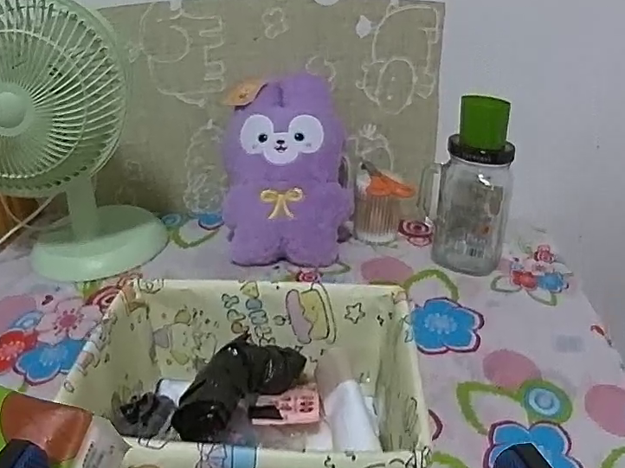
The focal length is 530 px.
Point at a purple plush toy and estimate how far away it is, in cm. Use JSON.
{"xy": [286, 204], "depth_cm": 55.6}
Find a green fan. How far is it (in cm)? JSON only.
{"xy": [26, 79], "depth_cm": 41.5}
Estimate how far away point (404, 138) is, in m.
0.64
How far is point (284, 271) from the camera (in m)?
0.58
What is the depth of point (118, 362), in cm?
34.1
